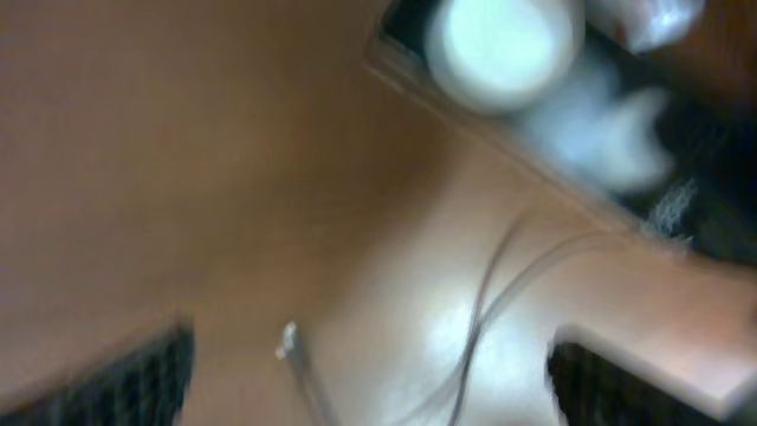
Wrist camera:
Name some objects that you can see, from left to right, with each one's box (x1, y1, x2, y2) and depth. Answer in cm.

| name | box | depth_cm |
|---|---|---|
| cable with metal connector | [277, 215, 634, 426] | 26.7 |
| thin black cable | [395, 213, 528, 426] | 32.7 |
| white round lid | [429, 0, 576, 110] | 15.3 |

